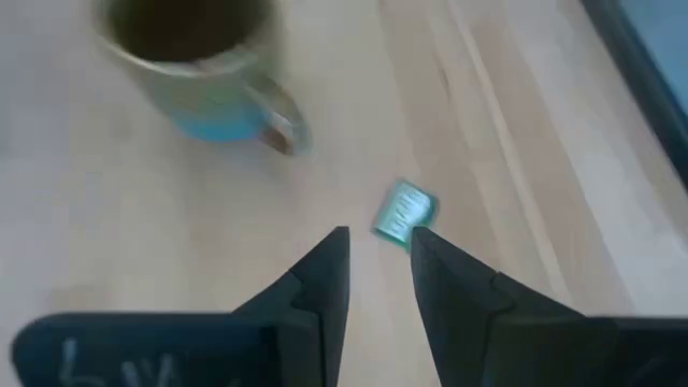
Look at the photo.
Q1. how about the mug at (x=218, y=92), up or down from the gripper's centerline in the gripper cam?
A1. up

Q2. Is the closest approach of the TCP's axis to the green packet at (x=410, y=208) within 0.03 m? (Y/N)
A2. N

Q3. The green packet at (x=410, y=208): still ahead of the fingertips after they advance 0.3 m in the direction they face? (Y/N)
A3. N

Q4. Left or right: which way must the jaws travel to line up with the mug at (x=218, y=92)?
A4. left

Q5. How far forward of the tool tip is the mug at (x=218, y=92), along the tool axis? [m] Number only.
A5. 0.112

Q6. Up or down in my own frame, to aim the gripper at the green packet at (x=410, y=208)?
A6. down

